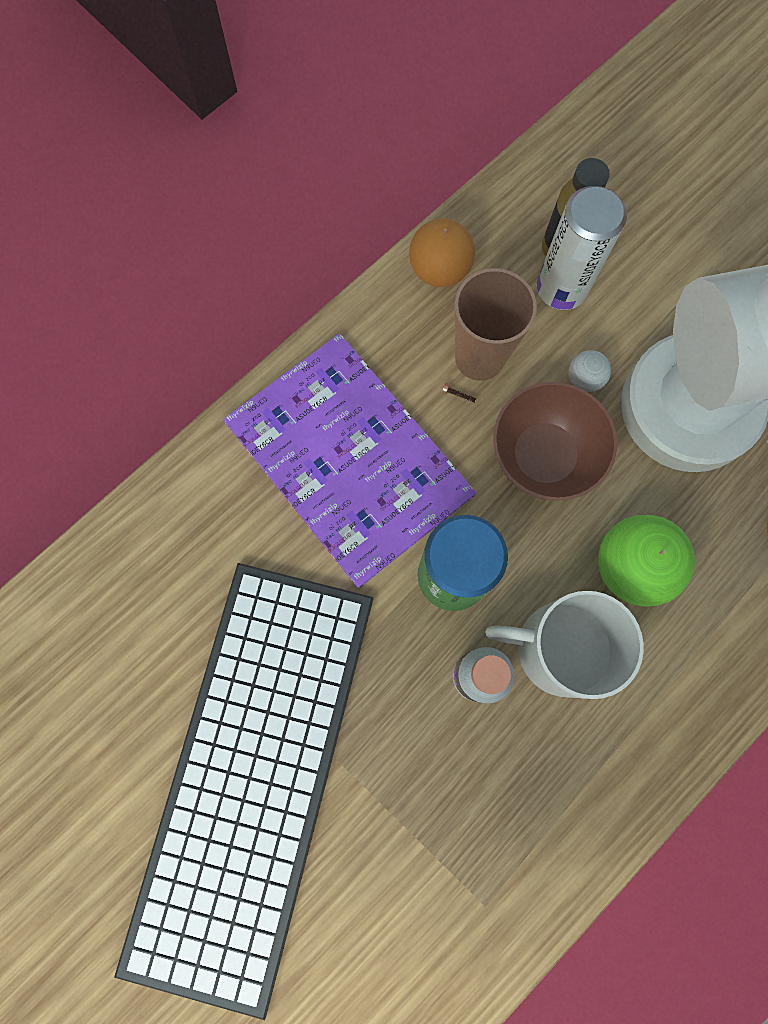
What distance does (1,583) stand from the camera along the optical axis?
1.573 metres

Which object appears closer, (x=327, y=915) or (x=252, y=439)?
(x=327, y=915)

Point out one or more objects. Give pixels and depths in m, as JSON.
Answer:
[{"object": "bottle", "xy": [483, 675], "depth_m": 0.614}, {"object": "can", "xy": [462, 562], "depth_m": 0.605}]

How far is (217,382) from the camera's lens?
1670mm

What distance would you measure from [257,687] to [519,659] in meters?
0.239

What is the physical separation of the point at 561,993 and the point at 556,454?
3.803 ft

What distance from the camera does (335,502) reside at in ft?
2.401

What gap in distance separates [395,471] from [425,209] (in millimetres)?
1216

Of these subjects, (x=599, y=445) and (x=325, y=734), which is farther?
(x=599, y=445)

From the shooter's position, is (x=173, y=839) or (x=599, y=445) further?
(x=599, y=445)

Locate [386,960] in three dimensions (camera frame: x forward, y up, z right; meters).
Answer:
(0.656, -0.380, 0.002)

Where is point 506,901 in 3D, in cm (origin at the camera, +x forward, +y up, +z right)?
(66.6, -33.5, 10.5)

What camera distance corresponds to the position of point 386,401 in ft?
2.474

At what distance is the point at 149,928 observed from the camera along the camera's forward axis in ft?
2.116

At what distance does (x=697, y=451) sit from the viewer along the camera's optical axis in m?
0.717

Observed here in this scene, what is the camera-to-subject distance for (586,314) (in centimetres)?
78.6

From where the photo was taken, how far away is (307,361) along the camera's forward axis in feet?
2.502

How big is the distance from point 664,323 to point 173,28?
1306 millimetres
